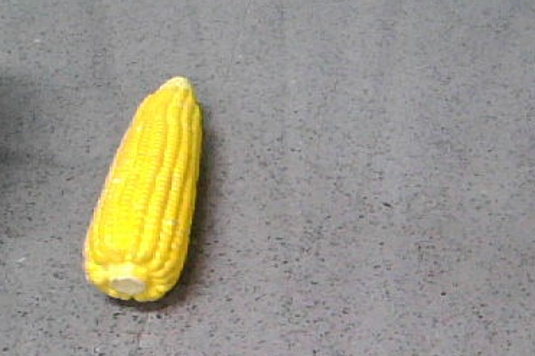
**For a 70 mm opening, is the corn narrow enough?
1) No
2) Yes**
2

